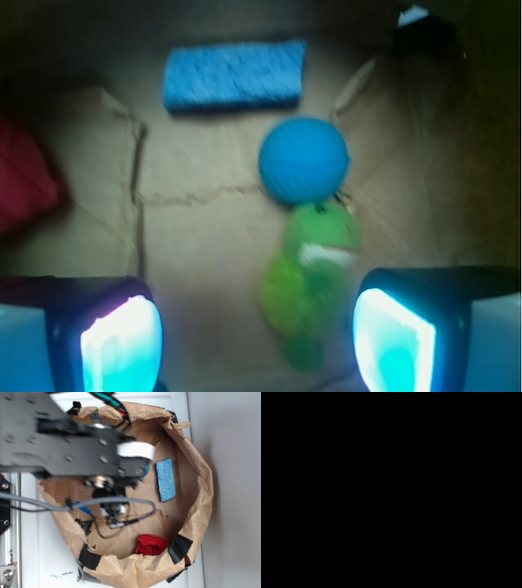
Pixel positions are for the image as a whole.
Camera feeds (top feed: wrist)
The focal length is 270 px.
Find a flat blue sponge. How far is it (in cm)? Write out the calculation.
Location: (233, 73)
Endpoints: (162, 81), (303, 73)
Apparent size = √((303 - 162)² + (81 - 73)²) = 141 px
Actual size ≈ 6.4 cm
Depth = focal length × actual size / apparent size = 270 × 6.4 / 141 = 12.3 cm
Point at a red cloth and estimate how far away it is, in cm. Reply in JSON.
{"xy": [24, 175], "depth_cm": 9.9}
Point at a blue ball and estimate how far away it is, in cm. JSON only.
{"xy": [305, 161], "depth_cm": 10.5}
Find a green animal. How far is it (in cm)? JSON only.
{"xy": [313, 278], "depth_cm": 10.4}
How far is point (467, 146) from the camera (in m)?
0.127
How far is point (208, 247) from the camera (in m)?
0.136
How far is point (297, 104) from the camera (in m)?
0.137
